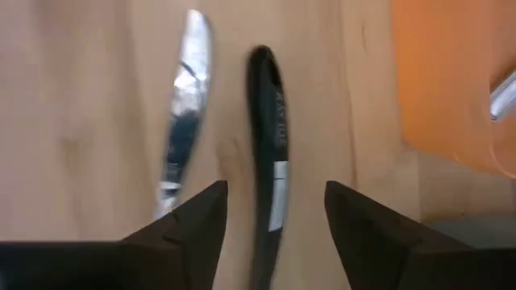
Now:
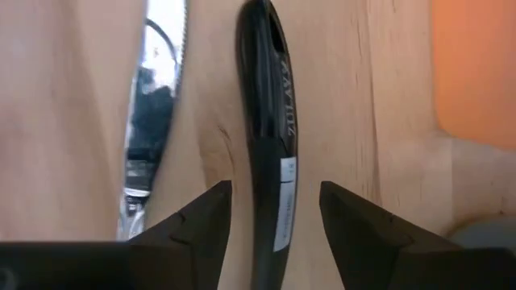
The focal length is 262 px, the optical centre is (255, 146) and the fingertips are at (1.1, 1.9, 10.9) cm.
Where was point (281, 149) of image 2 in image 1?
[275, 155]
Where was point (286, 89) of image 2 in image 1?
[280, 112]
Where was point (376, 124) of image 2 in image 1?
[354, 136]
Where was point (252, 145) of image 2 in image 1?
[256, 150]
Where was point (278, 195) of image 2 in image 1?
[272, 189]
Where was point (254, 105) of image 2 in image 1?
[257, 123]
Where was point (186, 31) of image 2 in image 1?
[209, 69]
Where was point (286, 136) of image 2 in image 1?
[279, 146]
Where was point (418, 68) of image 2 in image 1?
[387, 95]
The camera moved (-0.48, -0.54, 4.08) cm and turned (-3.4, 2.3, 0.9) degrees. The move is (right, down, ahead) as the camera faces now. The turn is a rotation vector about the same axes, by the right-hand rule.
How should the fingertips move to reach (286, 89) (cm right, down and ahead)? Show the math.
In image 1: (280, 112)
Lens distortion: small
With the camera's turn undone = (280, 112) rotated by (3.4, -2.3, -0.9) degrees = (269, 96)
Shift in x = 269 - 286 = -17 px
Pixels from centre = 269 - 255 = 14 px
Depth = (focal length · move right - pixels from centre · move ahead) / shift = (262 · (-0.48) - 14 · 4.08) / (-17) = (-125.76 - 57.12) / (-17) = -182.88 / (-17) = 10.8 cm
Right of the camera = (x - centre x) · depth / focal length = (286 - 255) · 10.8 / 262 = 1.3 cm
Down from the camera = (y - centre y) · depth / focal length = (89 - 146) · 10.8 / 262 = -2.3 cm
From the fingertips = (right, down, depth) - fingertips = (1.3, -2.3, 10.8) - (1.1, 1.9, 10.9) = (0.2, -4.2, -0.1) cm
Would closing now pinch that exact spot? no
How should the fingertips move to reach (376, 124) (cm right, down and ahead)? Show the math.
In image 1: (354, 136)
Lens distortion: small
With the camera's turn undone = (354, 136) rotated by (3.4, -2.3, -0.9) degrees = (342, 119)
Shift in x = 342 - 376 = -34 px
Pixels from centre = 342 - 255 = 87 px
Depth = (focal length · move right - pixels from centre · move ahead) / shift = (262 · (-0.48) - 87 · 4.08) / (-34) = (-125.76 - 354.96) / (-34) = -480.72 / (-34) = 14.1 cm
Right of the camera = (x - centre x) · depth / focal length = (376 - 255) · 14.1 / 262 = 6.5 cm
Down from the camera = (y - centre y) · depth / focal length = (124 - 146) · 14.1 / 262 = -1.2 cm
From the fingertips = (right, down, depth) - fingertips = (6.5, -1.2, 14.1) - (1.1, 1.9, 10.9) = (5.4, -3.1, 3.2) cm
Would closing now pinch that exact spot? no
